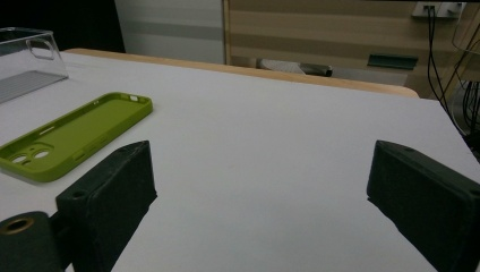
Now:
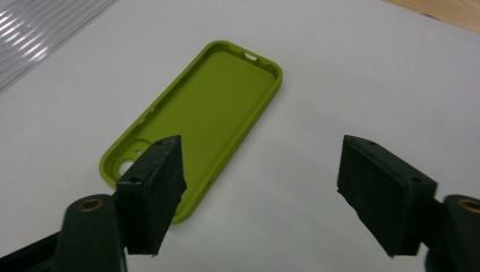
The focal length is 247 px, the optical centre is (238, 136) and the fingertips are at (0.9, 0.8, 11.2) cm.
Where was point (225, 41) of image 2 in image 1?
[118, 92]
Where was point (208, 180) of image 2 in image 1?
[83, 153]
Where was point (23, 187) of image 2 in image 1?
out of view
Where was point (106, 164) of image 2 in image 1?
[1, 153]
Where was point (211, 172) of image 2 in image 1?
[84, 147]
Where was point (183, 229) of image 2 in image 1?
[51, 185]
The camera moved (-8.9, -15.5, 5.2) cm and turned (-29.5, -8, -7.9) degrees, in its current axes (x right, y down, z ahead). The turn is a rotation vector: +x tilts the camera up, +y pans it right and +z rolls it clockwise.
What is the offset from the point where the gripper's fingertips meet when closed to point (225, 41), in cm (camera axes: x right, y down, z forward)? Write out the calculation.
Same point in image 1: (118, 92)
Lens distortion: small
Without the rotation = (118, 92) rotated by (29.5, 8, 7.9) degrees = (150, -79)
Disparity in y = -79 - 41 = -120 px
Pixels from centre = -79 - 136 = -215 px
Depth = (focal length × move down - pixels from centre × move ahead) / disparity = (247 × (-15.5) - (-215) × 5.2) / (-120) = (-3828.5 - (-1118)) / (-120) = -2710.5 / (-120) = 22.6 cm
Right of the camera = (x - centre x) × depth / focal length = (225 - 238) × 22.6 / 247 = -1.2 cm
Down from the camera = (y - centre y) × depth / focal length = (41 - 136) × 22.6 / 247 = -8.7 cm
From the fingertips = (right, down, depth) - fingertips = (-1.2, -8.7, 22.6) - (0.9, 0.8, 11.2) = (-2.1, -9.5, 11.4) cm
Would closing now pinch that exact spot? no
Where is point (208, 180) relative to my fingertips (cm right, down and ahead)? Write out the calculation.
Same point in image 1: (83, 153)
Lens distortion: small
Without the rotation = (83, 153) rotated by (29.5, 8, 7.9) degrees = (121, 1)
Disparity in y = 1 - 180 = -179 px
Pixels from centre = 1 - 136 = -135 px
Depth = (focal length × move down - pixels from centre × move ahead) / disparity = (247 × (-15.5) - (-135) × 5.2) / (-179) = (-3828.5 - (-702)) / (-179) = -3126.5 / (-179) = 17.5 cm
Right of the camera = (x - centre x) × depth / focal length = (208 - 238) × 17.5 / 247 = -2.1 cm
Down from the camera = (y - centre y) × depth / focal length = (180 - 136) × 17.5 / 247 = 3.1 cm
From the fingertips = (right, down, depth) - fingertips = (-2.1, 3.1, 17.5) - (0.9, 0.8, 11.2) = (-3.0, 2.3, 6.3) cm
Would closing now pinch that exact spot? no
